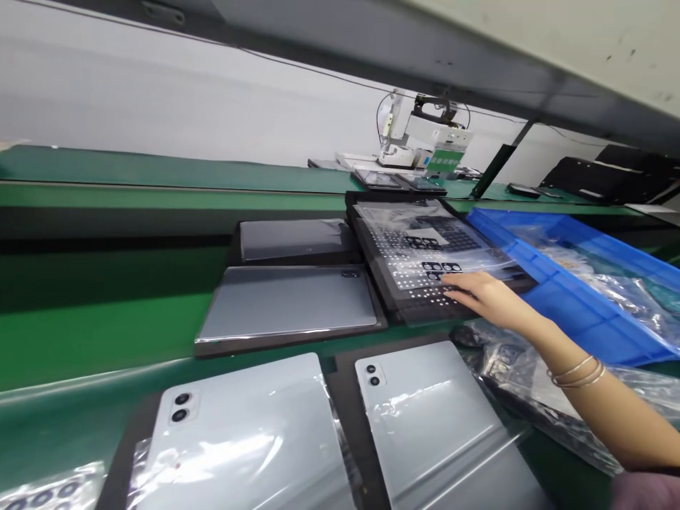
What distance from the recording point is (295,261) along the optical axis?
48.0 cm

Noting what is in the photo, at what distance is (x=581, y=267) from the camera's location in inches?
18.73

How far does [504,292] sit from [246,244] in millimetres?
472

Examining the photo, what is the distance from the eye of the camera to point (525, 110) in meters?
0.657

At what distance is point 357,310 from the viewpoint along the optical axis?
0.371m

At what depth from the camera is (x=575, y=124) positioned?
68.4 centimetres

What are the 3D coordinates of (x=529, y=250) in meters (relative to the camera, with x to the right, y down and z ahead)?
(0.368, -0.011, 0.381)

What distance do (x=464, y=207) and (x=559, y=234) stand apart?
1.467ft

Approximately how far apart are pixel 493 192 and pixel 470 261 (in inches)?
42.76

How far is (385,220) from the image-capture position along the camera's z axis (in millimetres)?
502

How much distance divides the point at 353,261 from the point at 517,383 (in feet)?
1.245

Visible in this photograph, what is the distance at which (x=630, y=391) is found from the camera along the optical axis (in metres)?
0.179

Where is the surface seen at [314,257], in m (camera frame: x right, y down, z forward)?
(-0.050, 0.007, 0.493)

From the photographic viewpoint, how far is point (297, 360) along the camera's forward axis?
0.995ft

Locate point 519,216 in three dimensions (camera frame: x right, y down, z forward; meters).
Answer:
(0.491, -0.139, 0.543)

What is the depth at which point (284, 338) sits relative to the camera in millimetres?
337

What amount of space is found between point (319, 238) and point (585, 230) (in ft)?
2.371
